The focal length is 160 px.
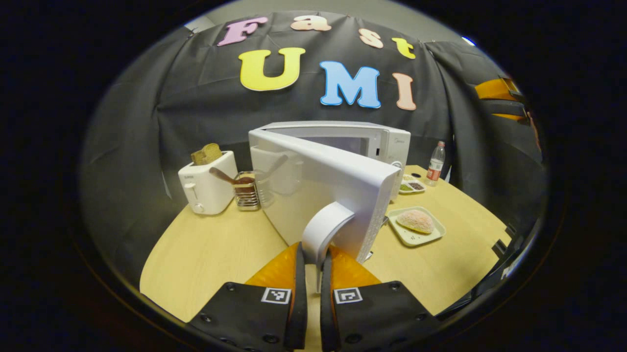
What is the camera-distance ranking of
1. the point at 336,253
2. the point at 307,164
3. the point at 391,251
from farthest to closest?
the point at 391,251
the point at 307,164
the point at 336,253

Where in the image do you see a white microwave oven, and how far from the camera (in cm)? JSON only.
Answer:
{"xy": [382, 139], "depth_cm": 40.0}

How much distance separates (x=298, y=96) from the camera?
0.676 m

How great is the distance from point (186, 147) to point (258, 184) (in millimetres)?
600

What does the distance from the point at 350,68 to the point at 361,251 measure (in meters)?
0.942

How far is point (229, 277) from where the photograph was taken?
22.3cm

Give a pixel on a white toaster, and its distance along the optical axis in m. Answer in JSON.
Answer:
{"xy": [206, 188], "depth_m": 0.369}

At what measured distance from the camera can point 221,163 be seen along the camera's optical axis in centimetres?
42.8

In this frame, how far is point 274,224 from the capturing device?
0.359 m

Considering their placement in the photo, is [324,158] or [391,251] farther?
[391,251]

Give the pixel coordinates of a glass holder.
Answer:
[247,190]

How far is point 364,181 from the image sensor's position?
0.097 m

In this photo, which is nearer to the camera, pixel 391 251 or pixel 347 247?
pixel 347 247

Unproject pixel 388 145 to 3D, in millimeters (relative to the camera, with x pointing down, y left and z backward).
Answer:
(-106, -205, -391)

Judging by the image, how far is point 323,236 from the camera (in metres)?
0.104

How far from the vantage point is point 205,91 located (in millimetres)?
516

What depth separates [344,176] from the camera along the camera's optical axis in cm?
11.1

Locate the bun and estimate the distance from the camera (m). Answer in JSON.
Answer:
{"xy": [415, 221], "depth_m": 0.339}

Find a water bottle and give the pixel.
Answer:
(435, 164)

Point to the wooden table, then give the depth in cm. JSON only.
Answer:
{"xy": [215, 253], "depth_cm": 27.6}

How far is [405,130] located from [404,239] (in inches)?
32.39

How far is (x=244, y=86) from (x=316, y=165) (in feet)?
2.435

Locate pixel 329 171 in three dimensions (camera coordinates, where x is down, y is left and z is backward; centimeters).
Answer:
(-0.7, -1.2, -12.4)
